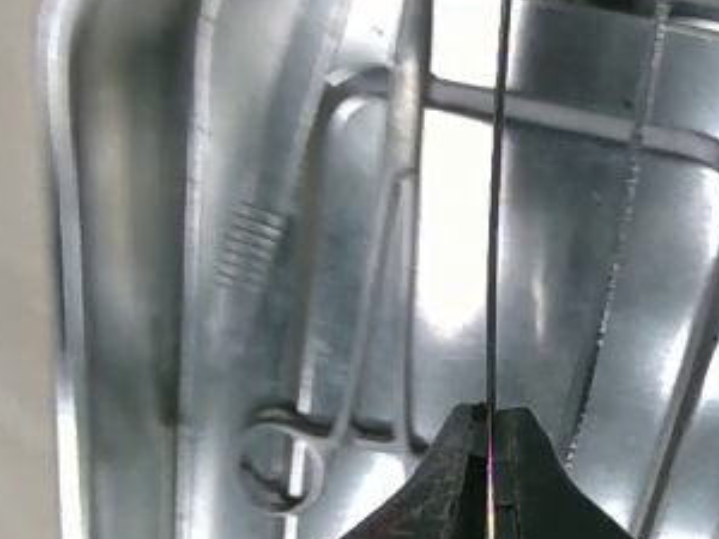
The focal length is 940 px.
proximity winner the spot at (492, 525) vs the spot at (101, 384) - The spot at (492, 525)
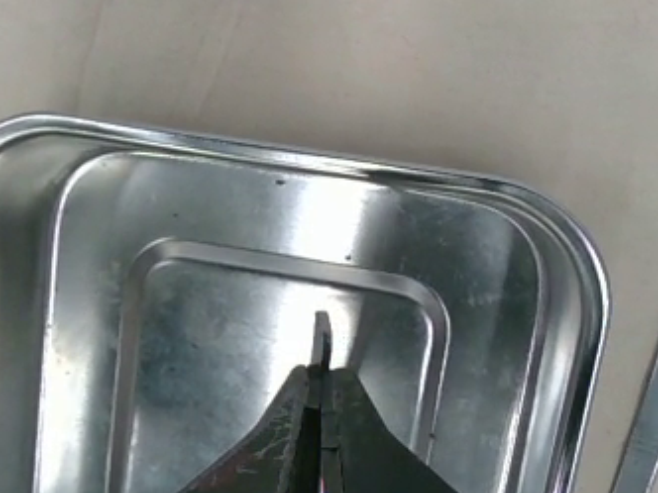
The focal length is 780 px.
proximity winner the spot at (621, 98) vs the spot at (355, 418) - The spot at (355, 418)
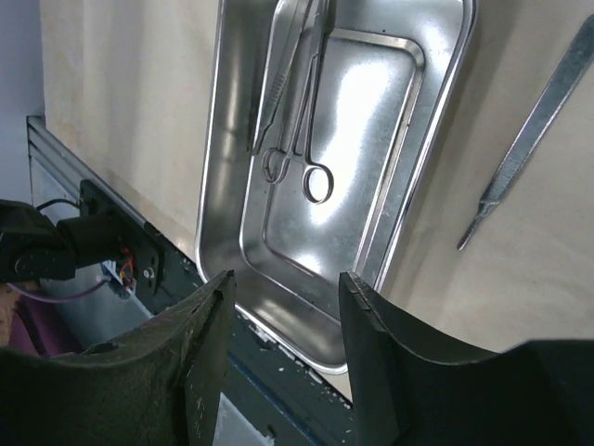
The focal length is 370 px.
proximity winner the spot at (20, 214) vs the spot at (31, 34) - The spot at (20, 214)
